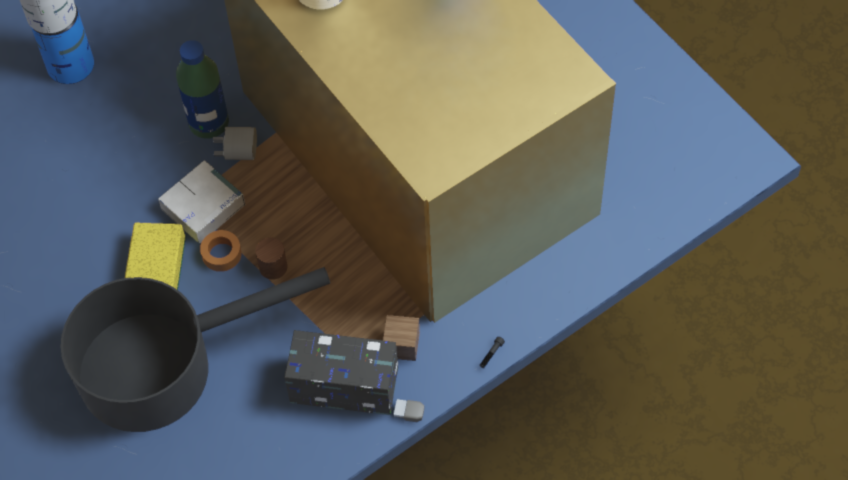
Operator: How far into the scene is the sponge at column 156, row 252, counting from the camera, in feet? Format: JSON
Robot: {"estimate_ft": 7.4}
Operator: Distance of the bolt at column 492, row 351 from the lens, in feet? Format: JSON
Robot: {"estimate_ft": 7.2}
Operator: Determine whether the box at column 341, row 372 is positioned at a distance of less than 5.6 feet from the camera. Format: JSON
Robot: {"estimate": false}
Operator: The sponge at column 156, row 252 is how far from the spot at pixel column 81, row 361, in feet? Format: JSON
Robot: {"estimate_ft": 0.6}
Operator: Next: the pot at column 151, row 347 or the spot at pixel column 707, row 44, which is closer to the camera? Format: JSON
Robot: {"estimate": "pot at column 151, row 347"}
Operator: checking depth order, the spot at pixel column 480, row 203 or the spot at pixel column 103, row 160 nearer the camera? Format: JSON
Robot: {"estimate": "spot at pixel column 480, row 203"}
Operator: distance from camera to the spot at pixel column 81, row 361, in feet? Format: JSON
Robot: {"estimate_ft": 7.3}
